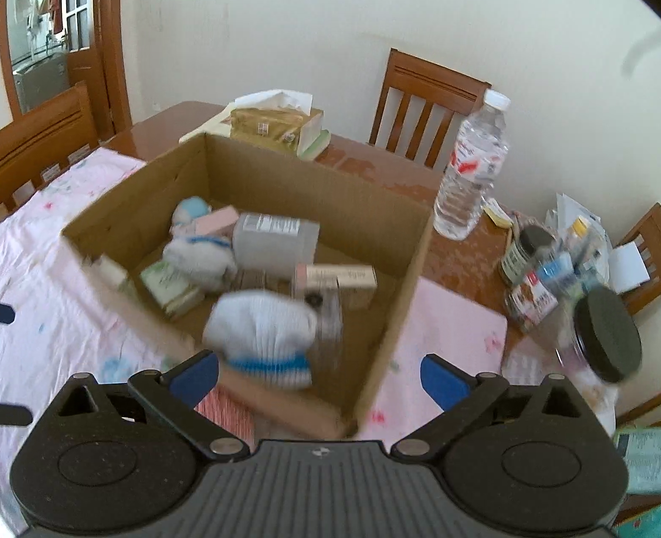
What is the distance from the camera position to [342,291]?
0.985 ft

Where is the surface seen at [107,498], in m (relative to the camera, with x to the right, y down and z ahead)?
(-0.037, 0.038, 0.032)

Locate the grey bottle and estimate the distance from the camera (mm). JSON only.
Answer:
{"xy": [273, 241], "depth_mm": 301}

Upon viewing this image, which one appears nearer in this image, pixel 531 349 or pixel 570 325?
pixel 570 325

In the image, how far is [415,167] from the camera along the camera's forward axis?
57.0cm

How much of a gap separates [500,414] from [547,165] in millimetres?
1278

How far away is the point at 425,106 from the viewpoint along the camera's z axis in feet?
3.399

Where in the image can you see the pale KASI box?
(335,279)

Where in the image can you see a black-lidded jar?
[606, 334]

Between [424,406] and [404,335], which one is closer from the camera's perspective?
[424,406]

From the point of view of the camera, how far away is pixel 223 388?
203 millimetres

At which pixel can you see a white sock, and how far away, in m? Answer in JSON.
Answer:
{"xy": [263, 326], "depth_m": 0.195}

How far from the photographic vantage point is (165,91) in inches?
58.48

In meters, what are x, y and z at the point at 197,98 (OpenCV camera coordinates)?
(-0.724, -0.949, 1.447)

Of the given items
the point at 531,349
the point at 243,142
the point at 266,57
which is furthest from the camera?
the point at 266,57

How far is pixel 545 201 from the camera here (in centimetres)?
105.8

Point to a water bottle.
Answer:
[471, 161]

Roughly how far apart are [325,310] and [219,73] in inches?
61.80

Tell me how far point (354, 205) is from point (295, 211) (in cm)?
7.5

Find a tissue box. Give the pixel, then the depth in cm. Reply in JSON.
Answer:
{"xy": [276, 122], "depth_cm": 45.0}

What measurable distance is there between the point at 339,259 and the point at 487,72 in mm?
1022

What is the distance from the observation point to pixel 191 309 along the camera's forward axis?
29.7 cm

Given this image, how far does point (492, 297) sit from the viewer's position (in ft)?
1.250
